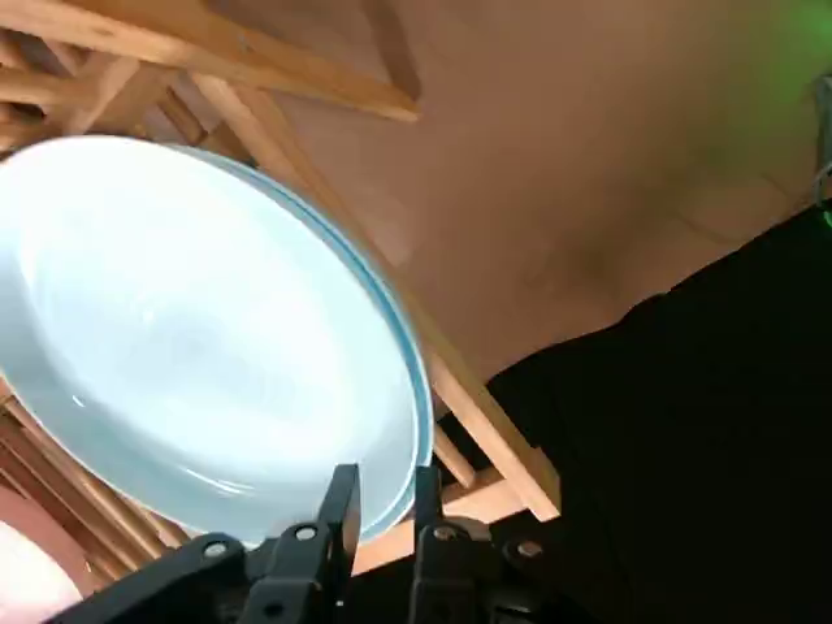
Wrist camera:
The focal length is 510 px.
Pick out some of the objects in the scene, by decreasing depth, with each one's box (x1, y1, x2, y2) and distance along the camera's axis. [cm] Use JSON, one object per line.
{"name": "black cloth", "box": [490, 209, 832, 623], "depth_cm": 60.1}
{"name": "pink plate", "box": [0, 488, 95, 624], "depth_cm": 29.2}
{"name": "wooden dish rack", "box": [0, 0, 559, 586], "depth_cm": 15.3}

